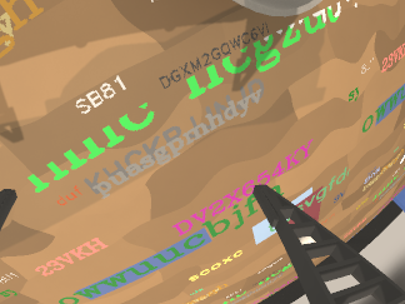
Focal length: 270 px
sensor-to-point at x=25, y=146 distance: 106 mm
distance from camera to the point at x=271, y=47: 138 mm
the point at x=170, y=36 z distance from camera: 111 mm
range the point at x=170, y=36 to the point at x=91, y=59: 36 mm
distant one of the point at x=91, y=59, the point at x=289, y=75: the point at x=289, y=75
